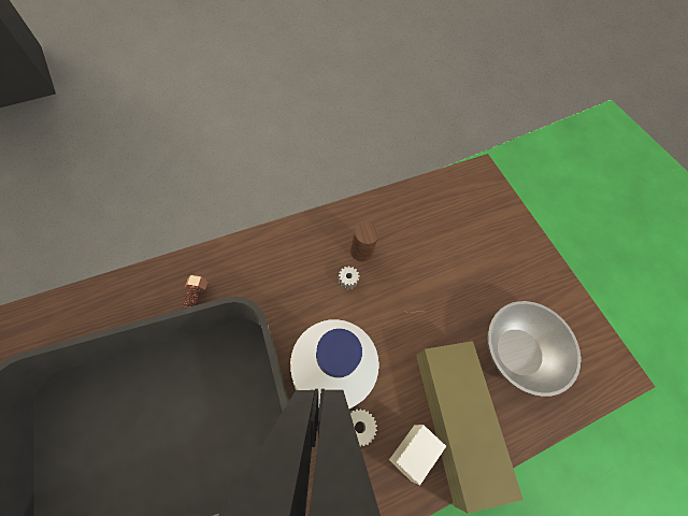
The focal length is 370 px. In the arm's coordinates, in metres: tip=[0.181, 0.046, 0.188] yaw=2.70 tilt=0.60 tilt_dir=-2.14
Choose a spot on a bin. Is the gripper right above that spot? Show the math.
Bin: at (140, 415)
Where the gripper would land, going straight down: (313, 418)
Gap right in the picture ≈ -0.159 m
Gap up in the picture ≈ 0.006 m
Picture right, in the arm's axes = (cos(yaw), sin(yaw)) = (cos(2.70), sin(2.70)) = (-0.904, 0.427)
Picture up, in the arm's axes = (-sin(yaw), cos(yaw)) = (-0.427, -0.904)
Move = gap right × picture right + gap up × picture up = -0.159 × (-0.904, 0.427) + 0.006 × (-0.427, -0.904) = (0.141, -0.073) m
Goal = tip + move = (0.181, 0.046) + (0.141, -0.073) = (0.322, -0.027) m
Distance to move = √(0.141² + (-0.073)²) = 0.159 m
Lined up (within 0.02 m)? 0.159 ≥ 0.02, so no
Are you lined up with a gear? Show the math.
Gear: at (367, 424)
Where the gripper would land, going straight down: (313, 418)
Gap right in the picture ≈ 0.050 m
Gap up in the picture ≈ -0.005 m
Picture right, in the arm's axes = (cos(yaw), sin(yaw)) = (cos(2.70), sin(2.70)) = (-0.904, 0.427)
Picture up, in the arm's axes = (-sin(yaw), cos(yaw)) = (-0.427, -0.904)
Move = gap right × picture right + gap up × picture up = 0.050 × (-0.904, 0.427) + (-0.005) × (-0.427, -0.904) = (-0.043, 0.026) m
Goal = tip + move = (0.181, 0.046) + (-0.043, 0.026) = (0.138, 0.072) m
Distance to move = √((-0.043)² + 0.026²) = 0.050 m
Lined up (within 0.02 m)? 0.050 ≥ 0.02, so no
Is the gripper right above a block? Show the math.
Block: at (417, 454)
Where the gripper would land, going straight down: (313, 418)
Gap right in the picture ≈ 0.090 m
Gap up in the picture ≈ -0.029 m
Picture right, in the arm's axes = (cos(yaw), sin(yaw)) = (cos(2.70), sin(2.70)) = (-0.904, 0.427)
Picture up, in the arm's axes = (-sin(yaw), cos(yaw)) = (-0.427, -0.904)
Move = gap right × picture right + gap up × picture up = 0.090 × (-0.904, 0.427) + (-0.029) × (-0.427, -0.904) = (-0.069, 0.065) m
Goal = tip + move = (0.181, 0.046) + (-0.069, 0.065) = (0.112, 0.111) m
Distance to move = √((-0.069)² + 0.065²) = 0.095 m
Lined up (within 0.02 m)? 0.095 ≥ 0.02, so no
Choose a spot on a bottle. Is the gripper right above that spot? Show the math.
Bottle: at (335, 360)
Where the gripper would land, going straight down: (313, 418)
Gap right in the picture ≈ 0.012 m
Gap up in the picture ≈ 0.030 m
Picture right, in the arm's axes = (cos(yaw), sin(yaw)) = (cos(2.70), sin(2.70)) = (-0.904, 0.427)
Picture up, in the arm's axes = (-sin(yaw), cos(yaw)) = (-0.427, -0.904)
Move = gap right × picture right + gap up × picture up = 0.012 × (-0.904, 0.427) + 0.030 × (-0.427, -0.904) = (-0.024, -0.022) m
Goal = tip + move = (0.181, 0.046) + (-0.024, -0.022) = (0.157, 0.024) m
Distance to move = √((-0.024)² + (-0.022)²) = 0.033 m
Lined up (within 0.02 m)? 0.033 ≥ 0.02, so no
